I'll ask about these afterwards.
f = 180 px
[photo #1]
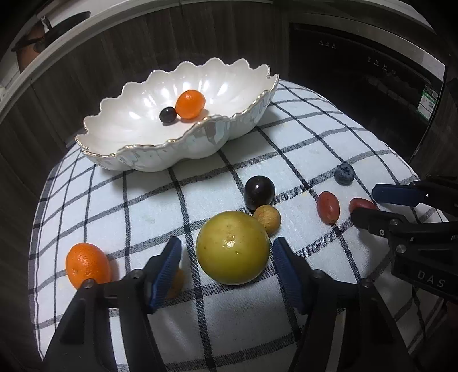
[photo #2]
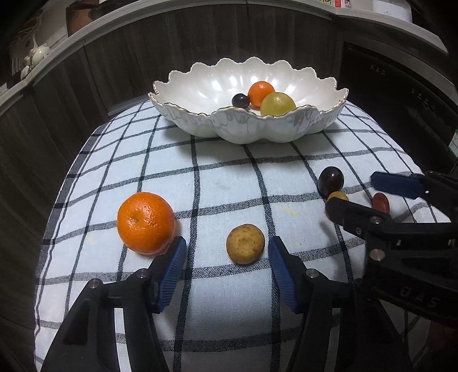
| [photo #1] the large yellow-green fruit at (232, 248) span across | 4.4 centimeters |
